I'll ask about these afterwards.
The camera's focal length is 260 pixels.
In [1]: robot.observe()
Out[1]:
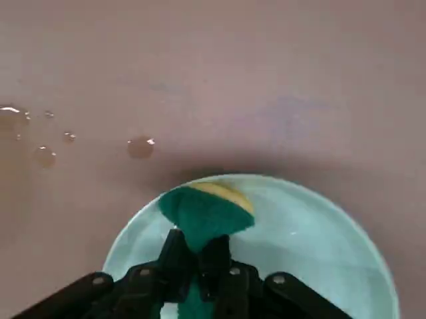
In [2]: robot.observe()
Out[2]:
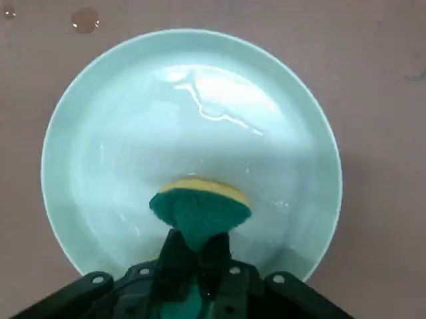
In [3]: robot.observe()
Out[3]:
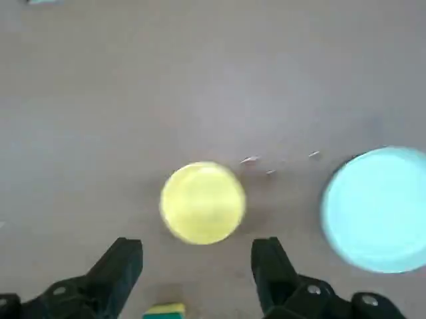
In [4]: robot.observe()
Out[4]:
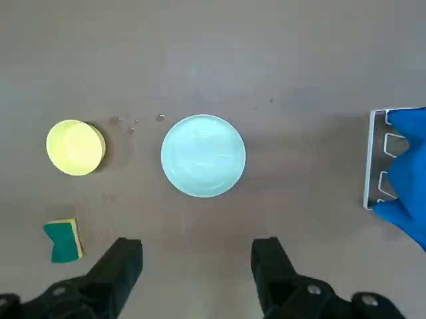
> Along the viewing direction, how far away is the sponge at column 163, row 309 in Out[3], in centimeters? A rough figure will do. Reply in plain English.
The sponge at column 163, row 309 in Out[3] appears at a camera distance of 42 centimeters.
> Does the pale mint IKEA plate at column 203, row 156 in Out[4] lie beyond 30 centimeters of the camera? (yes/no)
Yes.
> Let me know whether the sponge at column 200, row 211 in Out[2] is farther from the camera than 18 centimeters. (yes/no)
No.
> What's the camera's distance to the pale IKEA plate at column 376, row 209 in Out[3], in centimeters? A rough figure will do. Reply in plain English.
The pale IKEA plate at column 376, row 209 in Out[3] has a depth from the camera of 38 centimeters.
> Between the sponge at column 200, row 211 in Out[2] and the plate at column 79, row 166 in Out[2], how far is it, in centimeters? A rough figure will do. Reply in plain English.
The estimated distance from the sponge at column 200, row 211 in Out[2] to the plate at column 79, row 166 in Out[2] is 10 centimeters.
